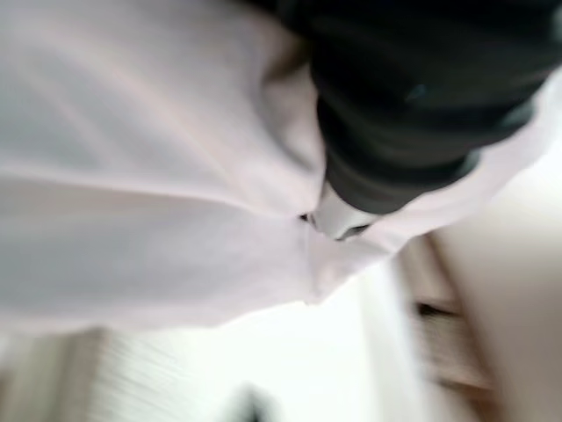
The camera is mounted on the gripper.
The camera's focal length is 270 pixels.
Measured from the camera, the closer of point x=135, y=33 and point x=142, y=276 is point x=135, y=33.
Of point x=253, y=51 and point x=176, y=265, the more distant from the viewpoint is point x=176, y=265.
The depth at point x=50, y=50 is 67 mm.
The estimated depth of point x=196, y=127 from the camera is 79 mm.
Measured in 3D, the distance from point x=135, y=33 to point x=196, y=127 is 25 mm.
Point x=66, y=97 lies at roughly 71 mm from the camera.
